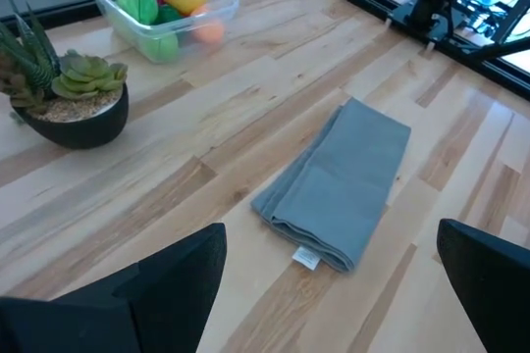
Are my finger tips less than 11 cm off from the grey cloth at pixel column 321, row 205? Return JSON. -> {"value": false}
